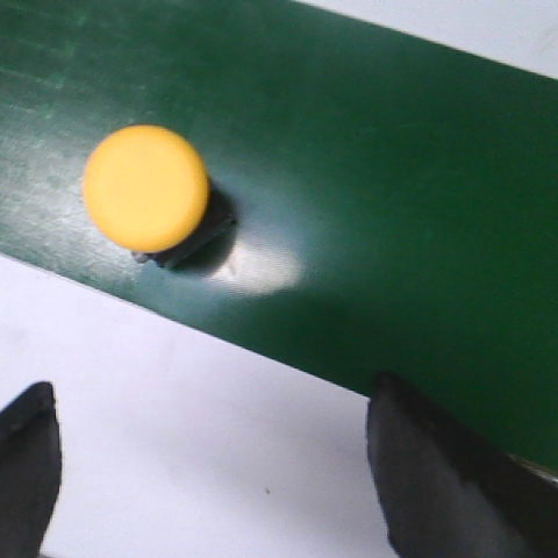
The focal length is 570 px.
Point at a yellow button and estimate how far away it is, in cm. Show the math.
Pixel: (145, 188)
Edges: (101, 142), (191, 232)
Size in pixels = √((191 − 101)² + (232 − 142)²) = 127 px
Physical size ≈ 4.0 cm
Distance from the camera = focal length × physical size / size in pixels = 570 × 4.0 / 127 = 18.0 cm
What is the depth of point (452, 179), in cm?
23.4
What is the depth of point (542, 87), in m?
0.232
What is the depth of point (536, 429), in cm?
22.6
